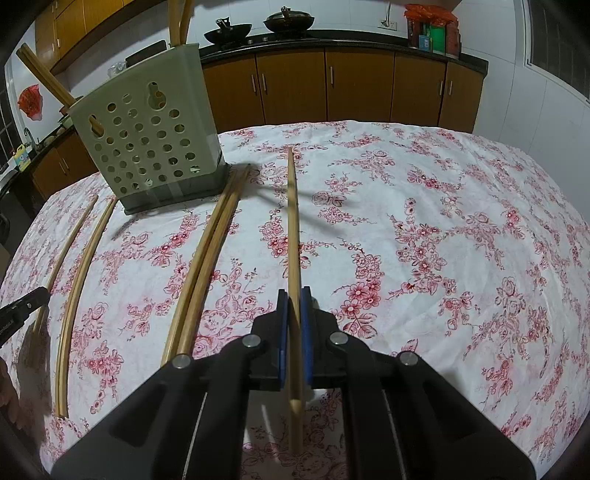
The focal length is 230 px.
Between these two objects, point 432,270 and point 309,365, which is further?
point 432,270

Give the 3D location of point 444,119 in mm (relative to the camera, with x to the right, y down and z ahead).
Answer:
(1066, -853, 1164)

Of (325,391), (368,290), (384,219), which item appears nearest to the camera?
(325,391)

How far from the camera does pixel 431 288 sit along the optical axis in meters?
0.127

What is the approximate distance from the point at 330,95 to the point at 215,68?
0.695 meters

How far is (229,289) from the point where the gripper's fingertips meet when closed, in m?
0.045

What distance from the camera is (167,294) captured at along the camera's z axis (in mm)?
142

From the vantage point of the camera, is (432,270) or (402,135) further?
(402,135)

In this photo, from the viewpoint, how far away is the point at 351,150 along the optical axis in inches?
9.82

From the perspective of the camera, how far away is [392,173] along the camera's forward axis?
0.706ft

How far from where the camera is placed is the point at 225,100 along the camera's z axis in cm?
111.7

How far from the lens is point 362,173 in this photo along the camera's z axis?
21.7cm

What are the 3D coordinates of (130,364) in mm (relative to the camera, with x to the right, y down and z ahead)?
(-110, 83, 106)

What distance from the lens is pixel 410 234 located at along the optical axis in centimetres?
15.9

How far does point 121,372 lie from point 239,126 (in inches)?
56.13

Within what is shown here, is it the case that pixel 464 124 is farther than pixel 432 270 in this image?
Yes

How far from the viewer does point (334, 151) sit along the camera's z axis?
0.250 m

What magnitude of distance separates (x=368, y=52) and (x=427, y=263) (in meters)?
1.363

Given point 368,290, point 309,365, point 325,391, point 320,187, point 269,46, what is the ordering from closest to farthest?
point 309,365 < point 325,391 < point 368,290 < point 320,187 < point 269,46

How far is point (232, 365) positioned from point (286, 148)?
0.249 meters

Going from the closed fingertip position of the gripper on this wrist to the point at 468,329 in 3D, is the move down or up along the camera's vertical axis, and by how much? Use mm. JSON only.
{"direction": "down", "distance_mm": 19}

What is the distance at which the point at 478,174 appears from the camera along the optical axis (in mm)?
213

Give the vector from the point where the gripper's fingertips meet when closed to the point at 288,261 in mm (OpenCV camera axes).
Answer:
(-4, -23, 21)

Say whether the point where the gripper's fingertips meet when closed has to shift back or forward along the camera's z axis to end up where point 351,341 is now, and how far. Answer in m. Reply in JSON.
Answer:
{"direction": "back", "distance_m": 0.056}

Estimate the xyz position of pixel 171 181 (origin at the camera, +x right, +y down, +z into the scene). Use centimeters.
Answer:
(-11.9, -5.8, 19.3)

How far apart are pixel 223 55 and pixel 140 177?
1228mm

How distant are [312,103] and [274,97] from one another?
0.227m
